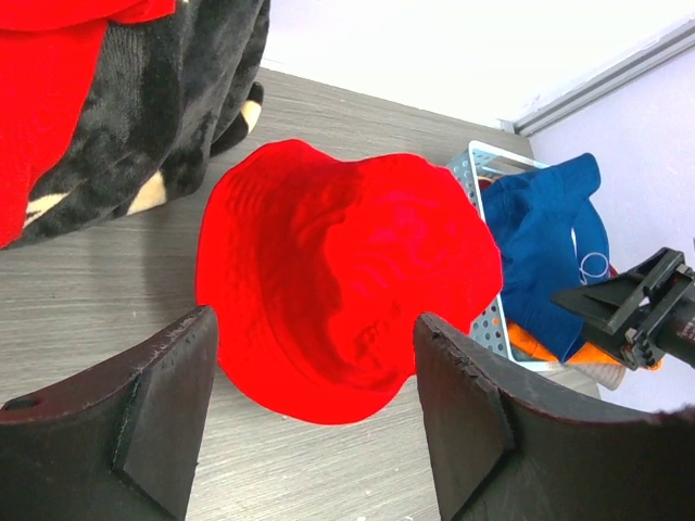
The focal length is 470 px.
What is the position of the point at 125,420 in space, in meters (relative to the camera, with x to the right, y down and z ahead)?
(-0.038, 0.027, 0.077)

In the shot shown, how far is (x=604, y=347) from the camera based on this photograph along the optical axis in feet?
1.694

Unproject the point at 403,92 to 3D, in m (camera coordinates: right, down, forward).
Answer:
(0.080, -0.242, 0.683)

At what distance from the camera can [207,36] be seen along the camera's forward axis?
0.258 metres

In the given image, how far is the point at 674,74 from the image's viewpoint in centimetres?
72.9

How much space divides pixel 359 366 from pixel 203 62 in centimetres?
20.5

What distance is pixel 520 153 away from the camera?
2.843 feet

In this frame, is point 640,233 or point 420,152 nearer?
point 420,152

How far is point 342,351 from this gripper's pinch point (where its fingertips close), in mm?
143

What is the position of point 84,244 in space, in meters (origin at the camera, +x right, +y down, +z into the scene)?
(-0.222, -0.013, 0.381)

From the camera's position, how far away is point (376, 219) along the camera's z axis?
271mm

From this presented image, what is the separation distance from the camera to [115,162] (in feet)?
0.890

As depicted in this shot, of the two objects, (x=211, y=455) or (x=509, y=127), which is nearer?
(x=211, y=455)

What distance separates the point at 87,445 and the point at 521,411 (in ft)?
0.206

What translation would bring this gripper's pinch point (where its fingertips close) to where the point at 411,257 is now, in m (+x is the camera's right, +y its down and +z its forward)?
(0.047, -0.020, 0.122)

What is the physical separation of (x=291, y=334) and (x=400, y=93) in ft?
1.601

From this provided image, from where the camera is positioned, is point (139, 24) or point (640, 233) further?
point (640, 233)

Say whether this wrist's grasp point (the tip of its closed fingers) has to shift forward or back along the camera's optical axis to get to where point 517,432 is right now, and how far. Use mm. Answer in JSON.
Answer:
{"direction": "back", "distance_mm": 78}

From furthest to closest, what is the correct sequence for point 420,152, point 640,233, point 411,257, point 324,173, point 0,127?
1. point 640,233
2. point 420,152
3. point 324,173
4. point 411,257
5. point 0,127

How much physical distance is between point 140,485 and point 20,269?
0.343 metres

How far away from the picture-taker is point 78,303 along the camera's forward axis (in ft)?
1.200

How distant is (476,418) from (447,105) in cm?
72.5

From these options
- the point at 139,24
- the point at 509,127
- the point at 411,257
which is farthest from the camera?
the point at 509,127

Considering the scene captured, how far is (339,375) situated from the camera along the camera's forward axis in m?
0.311

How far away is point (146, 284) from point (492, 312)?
1.296 ft

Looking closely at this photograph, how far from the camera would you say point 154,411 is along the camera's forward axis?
90mm

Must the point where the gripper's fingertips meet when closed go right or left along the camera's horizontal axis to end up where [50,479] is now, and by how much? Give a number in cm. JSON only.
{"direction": "left", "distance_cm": 2.6}
